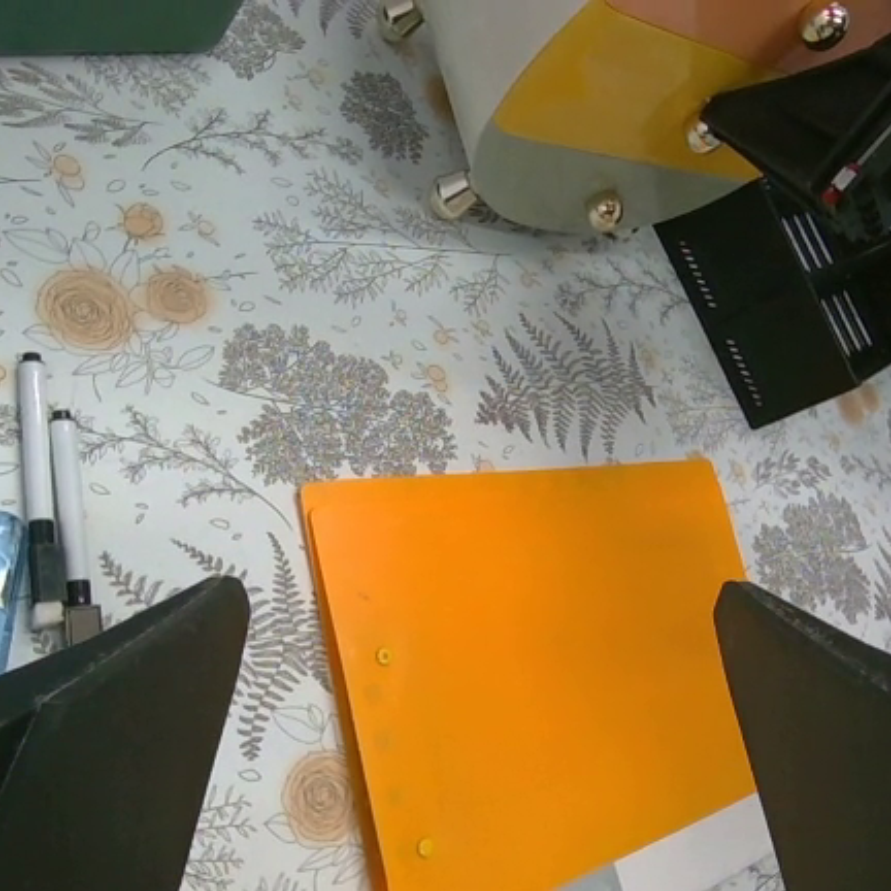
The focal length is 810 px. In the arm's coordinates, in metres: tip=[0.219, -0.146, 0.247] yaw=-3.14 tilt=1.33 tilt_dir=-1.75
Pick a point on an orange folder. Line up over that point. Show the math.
Orange folder: pixel (537, 710)
Spot straight below the gripper: (149, 718)
Error right in the picture ≈ 0.189 m
Error up in the picture ≈ 0.020 m
Picture right, in the arm's axes = (cos(yaw), sin(yaw)) = (cos(-3.14), sin(-3.14)) = (-1.000, -0.002)
Picture up, in the arm's axes = (-sin(yaw), cos(yaw)) = (0.002, -1.000)
Move = error right · picture right + error up · picture up = 0.189 · (-1.000, -0.002) + 0.020 · (0.002, -1.000) = (-0.189, -0.020) m
New position = tip + move = (0.219, -0.146) + (-0.189, -0.020) = (0.030, -0.166) m
Length of the move = √((-0.189)² + (-0.020)²) = 0.190 m
Lined up before the move (within 0.02 m)? 0.190 ≥ 0.02, so no
